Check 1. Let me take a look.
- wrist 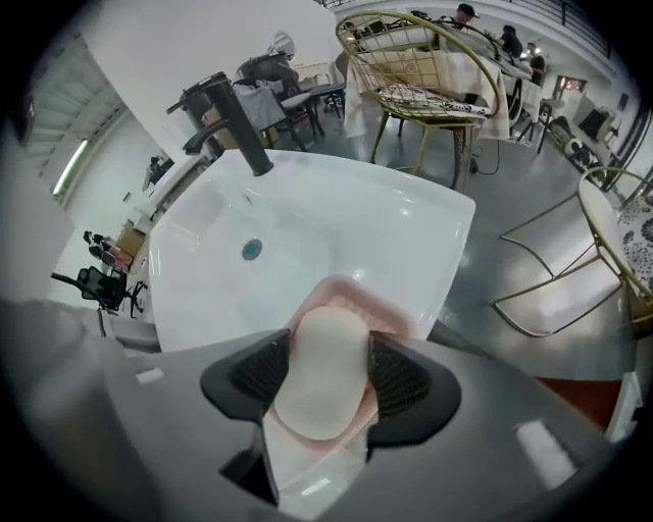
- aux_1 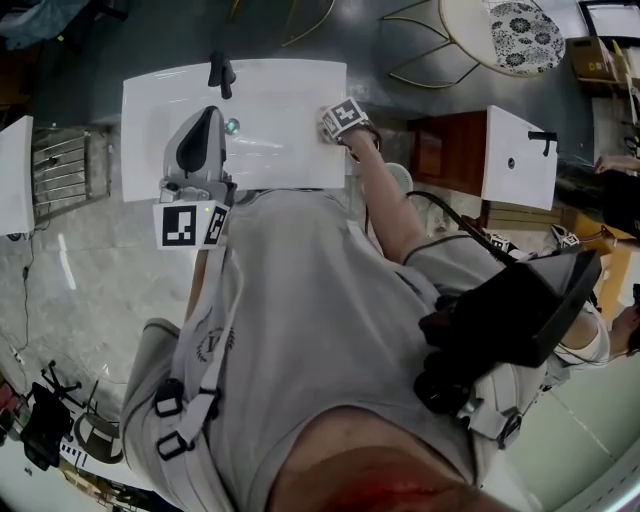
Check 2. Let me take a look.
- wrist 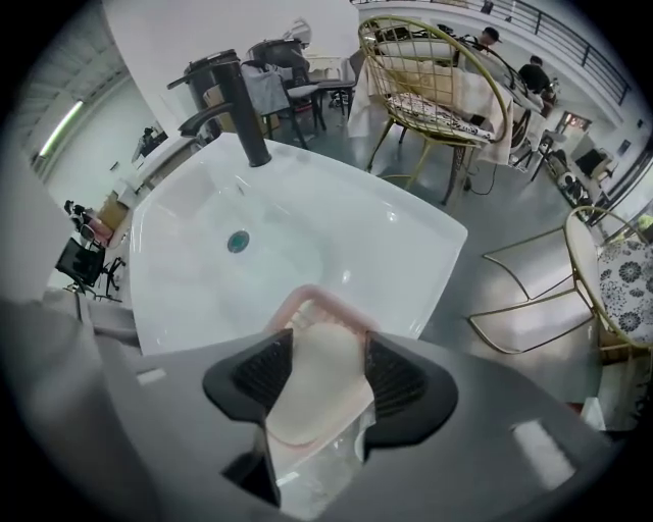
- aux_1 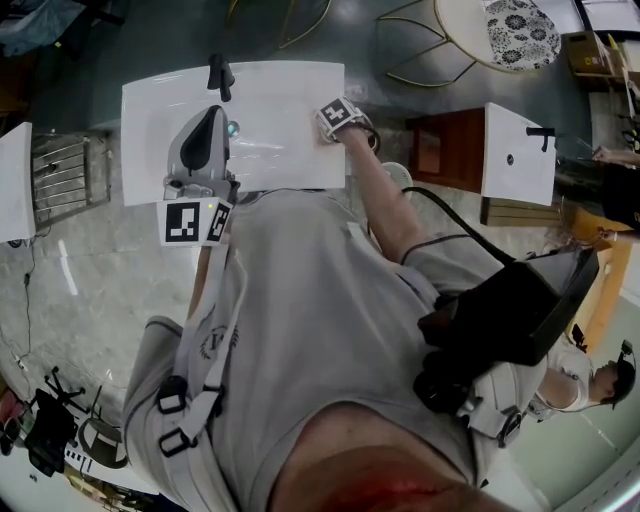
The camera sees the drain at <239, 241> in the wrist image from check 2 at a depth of 32.5 cm.
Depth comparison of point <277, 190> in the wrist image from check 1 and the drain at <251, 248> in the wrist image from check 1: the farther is the drain at <251, 248> in the wrist image from check 1.
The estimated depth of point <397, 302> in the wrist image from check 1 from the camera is 12.7 cm.
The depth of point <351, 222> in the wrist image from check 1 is 17.2 cm.
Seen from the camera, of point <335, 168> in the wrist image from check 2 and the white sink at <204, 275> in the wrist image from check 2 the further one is the white sink at <204, 275> in the wrist image from check 2.
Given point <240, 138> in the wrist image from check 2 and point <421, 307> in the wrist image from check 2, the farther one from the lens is point <240, 138> in the wrist image from check 2.
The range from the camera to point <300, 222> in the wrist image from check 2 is 20.3 cm.
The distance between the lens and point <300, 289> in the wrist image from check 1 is 27.7 cm.
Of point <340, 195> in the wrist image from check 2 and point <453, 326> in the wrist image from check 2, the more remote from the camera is point <453, 326> in the wrist image from check 2.
